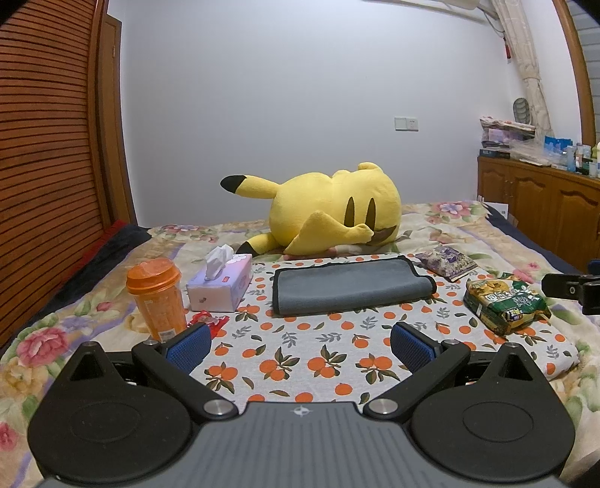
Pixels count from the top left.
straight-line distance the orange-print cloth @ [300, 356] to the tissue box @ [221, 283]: 19.8 cm
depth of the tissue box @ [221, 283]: 47.6 cm
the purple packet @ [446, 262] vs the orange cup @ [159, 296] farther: The purple packet
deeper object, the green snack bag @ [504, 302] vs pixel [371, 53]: Pixel [371, 53]
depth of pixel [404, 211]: 105.3 cm
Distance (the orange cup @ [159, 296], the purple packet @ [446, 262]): 54.9 cm
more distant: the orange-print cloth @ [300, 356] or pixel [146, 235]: Pixel [146, 235]
